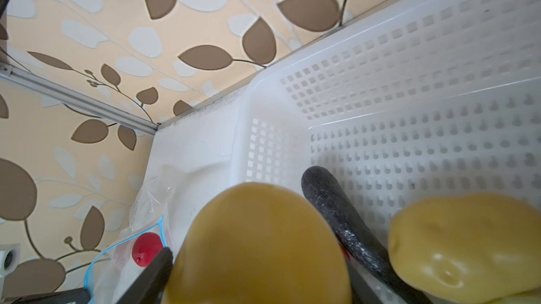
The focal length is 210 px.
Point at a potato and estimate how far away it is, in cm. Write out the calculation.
Position in the image: (255, 241)
Endpoints: (177, 257), (343, 257)
Size in pixels = 343 - 177 = 166 px
True size ≈ 5.8 cm
Distance = focal length * true size / size in pixels = 210 * 5.8 / 166 = 7.3 cm
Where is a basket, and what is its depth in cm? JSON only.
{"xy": [394, 91], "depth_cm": 22.6}
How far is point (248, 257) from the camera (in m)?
0.067
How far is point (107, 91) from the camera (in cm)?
61.1
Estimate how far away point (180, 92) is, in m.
0.577
